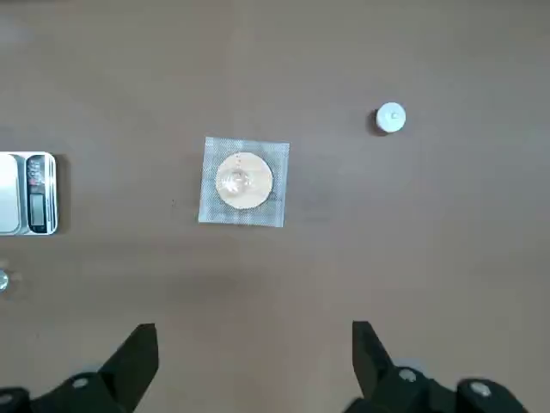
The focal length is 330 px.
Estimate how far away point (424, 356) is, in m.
0.636
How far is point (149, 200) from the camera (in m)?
0.616
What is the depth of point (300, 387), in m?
0.635
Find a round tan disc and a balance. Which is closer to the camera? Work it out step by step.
Round tan disc: pixel (243, 176), depth: about 48.9 cm
Balance: pixel (27, 172), depth: about 58.7 cm
Depths: 48.9 < 58.7
Answer: round tan disc
